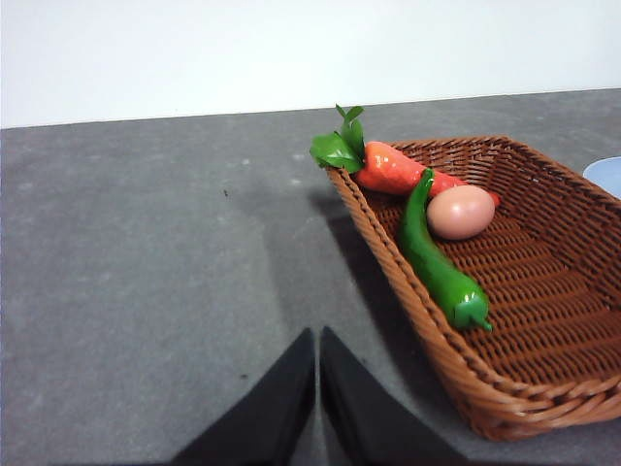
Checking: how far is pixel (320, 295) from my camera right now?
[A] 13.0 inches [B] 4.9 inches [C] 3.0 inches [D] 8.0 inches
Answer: A
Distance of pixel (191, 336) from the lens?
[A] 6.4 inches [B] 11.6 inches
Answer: B
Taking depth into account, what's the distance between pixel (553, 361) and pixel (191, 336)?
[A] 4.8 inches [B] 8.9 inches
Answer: B
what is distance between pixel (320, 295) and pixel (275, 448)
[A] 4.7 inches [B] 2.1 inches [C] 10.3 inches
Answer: C
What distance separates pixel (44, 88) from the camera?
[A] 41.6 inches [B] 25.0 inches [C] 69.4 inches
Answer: B
